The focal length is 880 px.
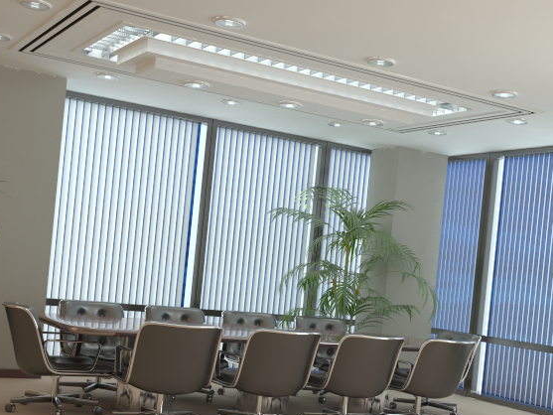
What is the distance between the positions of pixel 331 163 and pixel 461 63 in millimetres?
4718

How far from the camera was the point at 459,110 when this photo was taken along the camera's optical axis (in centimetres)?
861

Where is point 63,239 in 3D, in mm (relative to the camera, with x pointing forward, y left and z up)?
(9752, 2355, -363)

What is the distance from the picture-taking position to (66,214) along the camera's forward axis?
9.80 m

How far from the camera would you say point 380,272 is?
11085 mm

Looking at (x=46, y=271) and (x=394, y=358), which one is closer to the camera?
(x=394, y=358)

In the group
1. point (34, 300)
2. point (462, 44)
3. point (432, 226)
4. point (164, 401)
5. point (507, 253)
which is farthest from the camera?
point (432, 226)

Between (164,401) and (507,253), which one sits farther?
(507,253)

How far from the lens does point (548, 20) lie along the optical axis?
5.59 m

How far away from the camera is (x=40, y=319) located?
7.26 m

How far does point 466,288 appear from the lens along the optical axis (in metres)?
11.1

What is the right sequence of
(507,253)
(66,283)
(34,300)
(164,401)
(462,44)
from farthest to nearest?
1. (507,253)
2. (66,283)
3. (34,300)
4. (164,401)
5. (462,44)

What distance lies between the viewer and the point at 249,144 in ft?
35.7

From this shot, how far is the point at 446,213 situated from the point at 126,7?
253 inches

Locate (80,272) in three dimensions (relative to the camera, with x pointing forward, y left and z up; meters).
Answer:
(9.83, 2.18, -0.73)

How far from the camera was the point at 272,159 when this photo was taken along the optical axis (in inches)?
435

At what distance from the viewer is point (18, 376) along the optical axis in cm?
868

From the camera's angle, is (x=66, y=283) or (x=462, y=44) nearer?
(x=462, y=44)

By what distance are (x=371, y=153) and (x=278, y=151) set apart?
133 cm

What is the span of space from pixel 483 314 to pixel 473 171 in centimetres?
189

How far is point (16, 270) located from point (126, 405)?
2250 millimetres

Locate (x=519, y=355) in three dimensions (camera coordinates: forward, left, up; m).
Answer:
(10.15, -2.87, -1.75)

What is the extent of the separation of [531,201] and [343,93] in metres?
3.49
